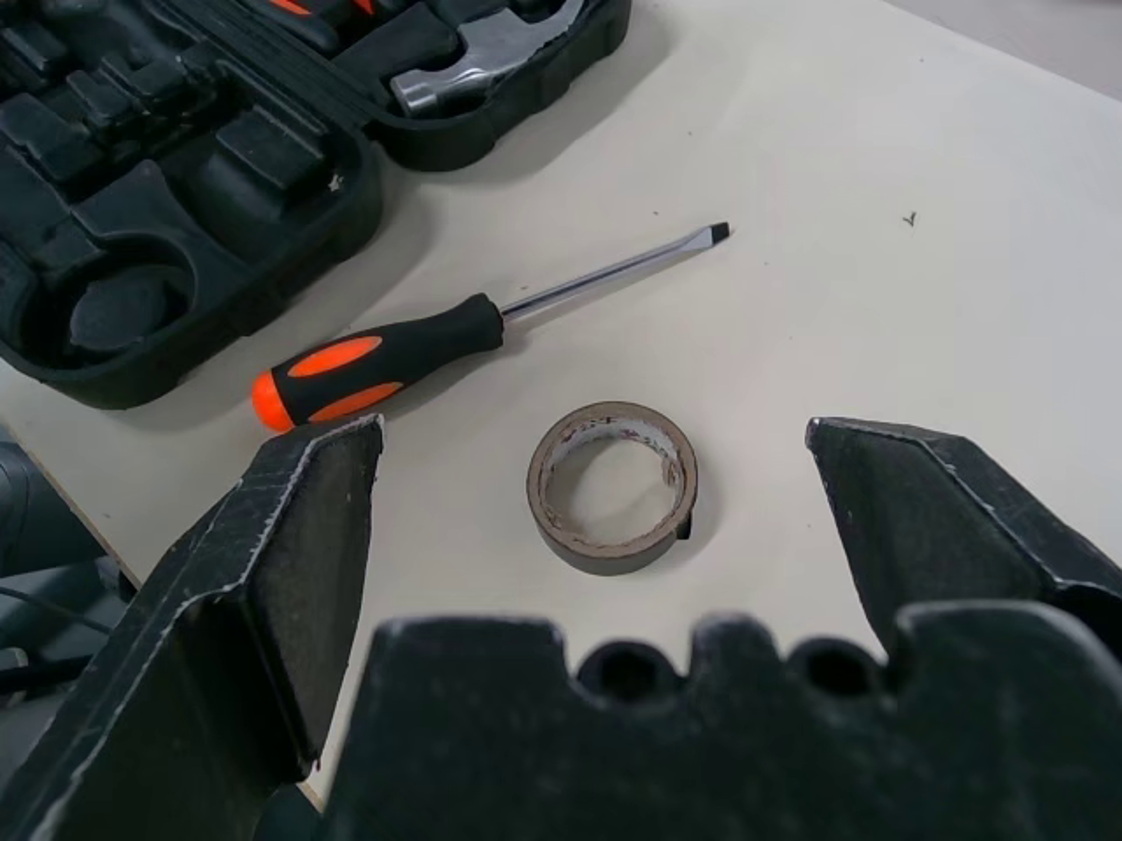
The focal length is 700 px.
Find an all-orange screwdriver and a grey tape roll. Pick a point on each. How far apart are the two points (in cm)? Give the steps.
All-orange screwdriver: at (353, 372), depth ≈ 22.0 cm
Grey tape roll: at (628, 421), depth ≈ 21.0 cm
Offset across the image ≈ 8.7 cm
Depth offset = 22.0 − 21.0 = 1.0 cm
Total distance = √(offset across the image² + depth offset²) = √(8.7² + 1.0²) = 8.8 cm
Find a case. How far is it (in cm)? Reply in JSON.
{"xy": [188, 167], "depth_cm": 28.1}
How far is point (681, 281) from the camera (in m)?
0.24
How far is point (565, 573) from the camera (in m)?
0.20
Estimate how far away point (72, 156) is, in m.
0.27
